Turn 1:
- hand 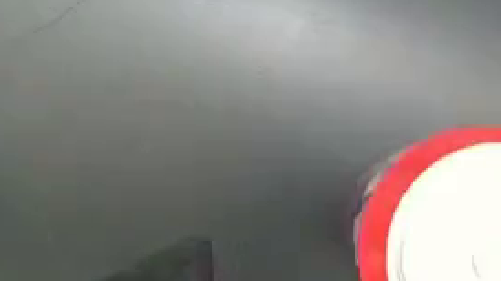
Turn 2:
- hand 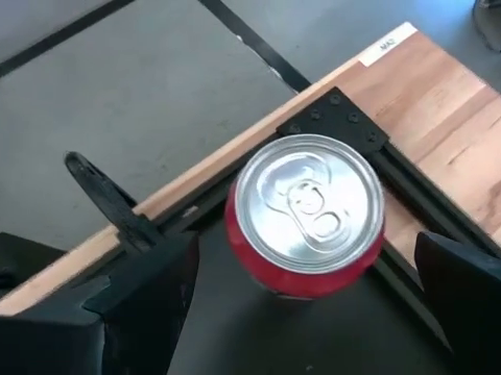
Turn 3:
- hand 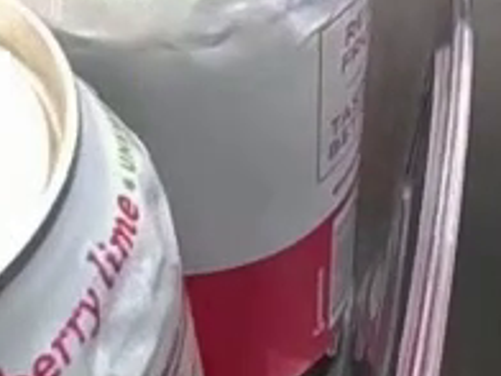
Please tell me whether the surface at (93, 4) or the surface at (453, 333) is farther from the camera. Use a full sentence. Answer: Of the surface at (93, 4) and the surface at (453, 333), the one with the larger depth is the surface at (453, 333).
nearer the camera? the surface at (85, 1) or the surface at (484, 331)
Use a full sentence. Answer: Measured from the camera, the closer of the surface at (85, 1) and the surface at (484, 331) is the surface at (85, 1).
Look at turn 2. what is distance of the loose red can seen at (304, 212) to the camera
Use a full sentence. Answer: Along the camera's viewing axis, the loose red can seen at (304, 212) is 116 millimetres out.
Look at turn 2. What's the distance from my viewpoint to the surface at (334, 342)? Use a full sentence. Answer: The z-distance from the camera to the surface at (334, 342) is 207 millimetres.
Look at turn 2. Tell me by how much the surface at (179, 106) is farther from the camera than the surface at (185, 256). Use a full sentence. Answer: The camera's distance to the surface at (179, 106) is greater than its distance to the surface at (185, 256) by 1172 millimetres.
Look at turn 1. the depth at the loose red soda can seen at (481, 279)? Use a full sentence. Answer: The distance from the camera to the loose red soda can seen at (481, 279) is 117 millimetres.
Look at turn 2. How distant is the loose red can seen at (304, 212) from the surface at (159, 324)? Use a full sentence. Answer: The direct distance between the surface at (159, 324) and the loose red can seen at (304, 212) works out to 58 millimetres.
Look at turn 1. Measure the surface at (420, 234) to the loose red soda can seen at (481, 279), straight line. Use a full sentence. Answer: Between the surface at (420, 234) and the loose red soda can seen at (481, 279), the distance is 16 millimetres.
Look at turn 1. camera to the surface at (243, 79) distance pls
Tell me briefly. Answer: The surface at (243, 79) is at a depth of 260 millimetres.
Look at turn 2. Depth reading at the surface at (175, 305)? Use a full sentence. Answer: The photo places the surface at (175, 305) at a depth of 89 millimetres.
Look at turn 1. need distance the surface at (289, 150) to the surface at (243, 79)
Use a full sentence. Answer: From the surface at (289, 150) to the surface at (243, 79) it is 37 millimetres.
